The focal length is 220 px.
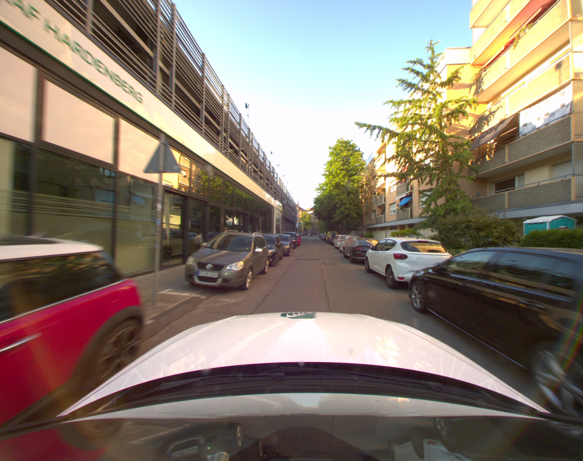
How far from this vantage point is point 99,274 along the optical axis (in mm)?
2184

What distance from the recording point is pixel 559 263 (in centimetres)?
211

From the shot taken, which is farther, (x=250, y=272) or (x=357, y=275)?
(x=357, y=275)

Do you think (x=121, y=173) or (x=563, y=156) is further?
(x=563, y=156)

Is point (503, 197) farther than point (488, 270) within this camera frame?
Yes

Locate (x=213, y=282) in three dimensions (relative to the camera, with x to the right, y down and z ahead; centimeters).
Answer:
(-200, 128, 529)

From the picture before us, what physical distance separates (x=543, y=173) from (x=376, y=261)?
1225 cm

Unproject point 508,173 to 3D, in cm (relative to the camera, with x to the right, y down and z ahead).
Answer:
(1384, -356, 1419)

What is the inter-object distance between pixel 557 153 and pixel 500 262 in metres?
14.1

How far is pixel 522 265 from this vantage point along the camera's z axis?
2.47 meters

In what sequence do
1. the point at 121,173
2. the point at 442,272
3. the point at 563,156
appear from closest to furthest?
the point at 442,272
the point at 121,173
the point at 563,156

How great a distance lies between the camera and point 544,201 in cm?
1067

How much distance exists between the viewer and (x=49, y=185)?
1520 centimetres

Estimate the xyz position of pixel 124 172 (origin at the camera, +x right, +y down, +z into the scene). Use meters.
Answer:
(-4.87, -1.60, 6.20)

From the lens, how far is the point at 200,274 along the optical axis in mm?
5309

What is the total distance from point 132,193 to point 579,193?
34038 millimetres

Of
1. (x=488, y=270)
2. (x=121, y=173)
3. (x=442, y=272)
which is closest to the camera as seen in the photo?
(x=488, y=270)

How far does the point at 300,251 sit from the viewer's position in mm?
19776

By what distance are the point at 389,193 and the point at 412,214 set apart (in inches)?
298

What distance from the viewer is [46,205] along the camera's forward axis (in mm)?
15201

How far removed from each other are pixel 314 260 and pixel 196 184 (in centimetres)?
3180

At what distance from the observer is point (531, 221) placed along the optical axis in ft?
34.1

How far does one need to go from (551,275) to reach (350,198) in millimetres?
30461
